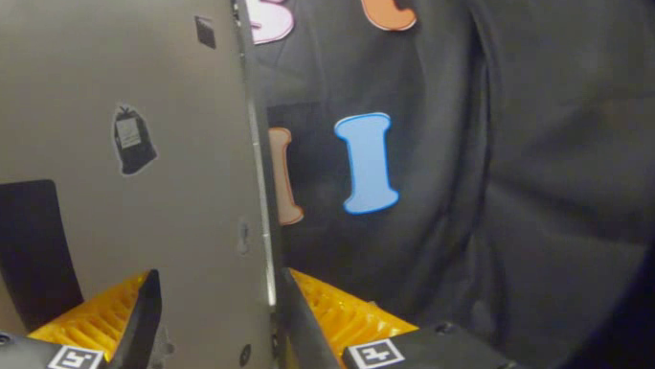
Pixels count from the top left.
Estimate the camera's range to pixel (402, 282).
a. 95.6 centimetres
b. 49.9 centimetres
a.

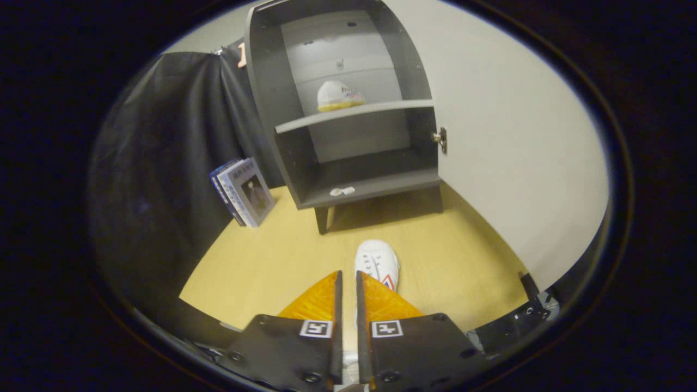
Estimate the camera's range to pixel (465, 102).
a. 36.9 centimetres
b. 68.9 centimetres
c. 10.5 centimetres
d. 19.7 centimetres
d.

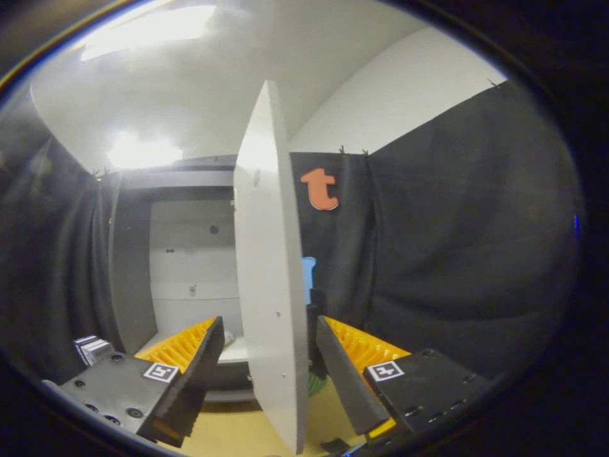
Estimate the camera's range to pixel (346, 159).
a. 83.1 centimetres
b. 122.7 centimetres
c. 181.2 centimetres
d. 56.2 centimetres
b.

